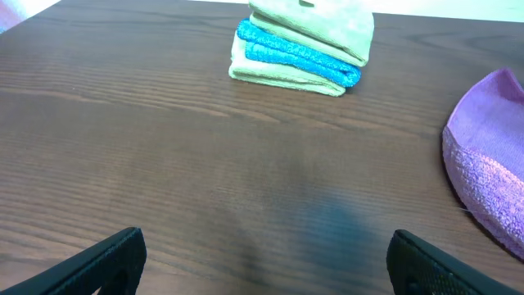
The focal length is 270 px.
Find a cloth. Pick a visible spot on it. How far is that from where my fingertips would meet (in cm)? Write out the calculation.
Where the fingertips would meet: at (261, 242), depth ≈ 9.5 cm
Cloth: at (330, 25), depth ≈ 30.3 cm
Forward = object depth − fingertip depth = 30.3 − 9.5 = 20.8 cm
Right of the fingertips ≈ 7.7 cm
Down from the fingertips ≈ -17.4 cm
Straight-line distance = √(forward² + right² + down²) = √(20.8² + 7.7² + (-17.4)²) = 28.2 cm
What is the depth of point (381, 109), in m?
0.333
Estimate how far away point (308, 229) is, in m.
0.229
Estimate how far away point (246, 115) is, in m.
0.325
